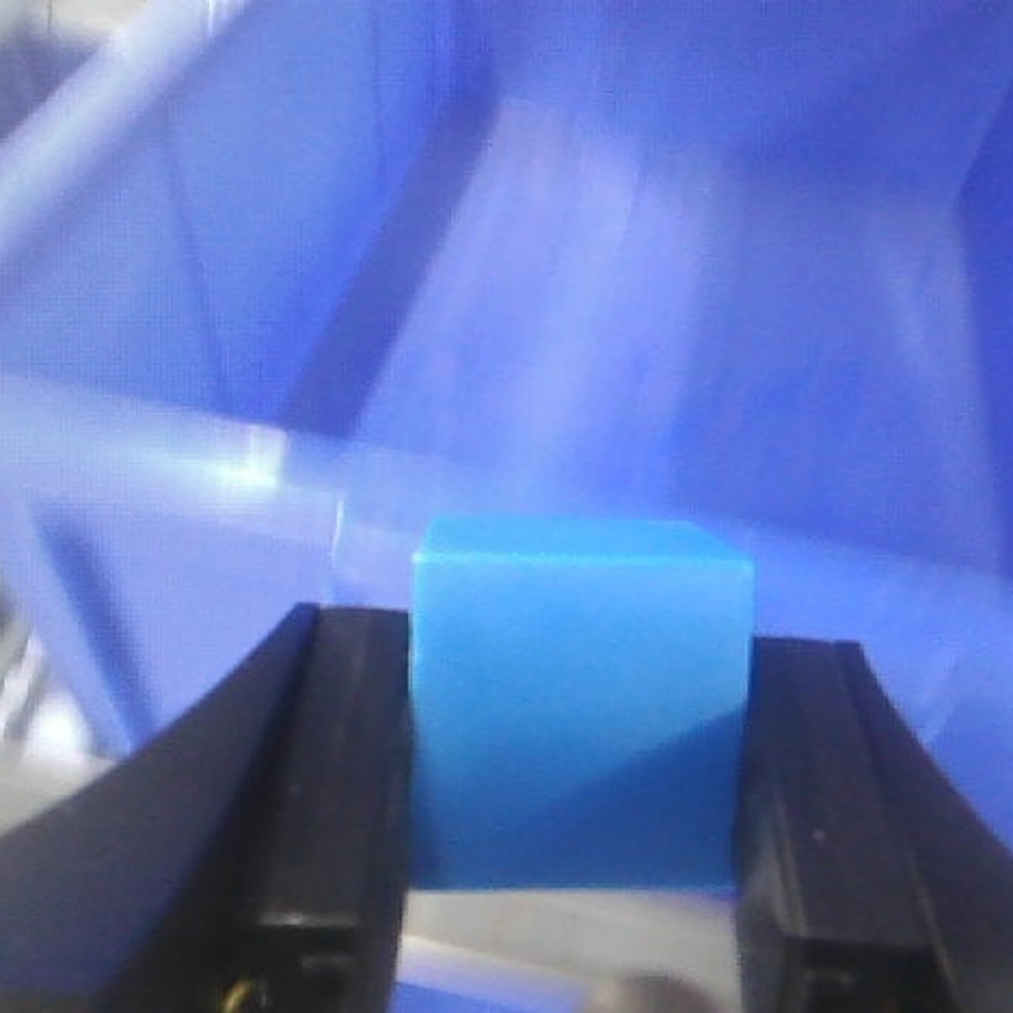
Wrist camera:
Q1. How much jaw opening does the blue block require?
A1. 1.2 inches

Q2. Camera-to-blue block range?
A2. 4.0 inches

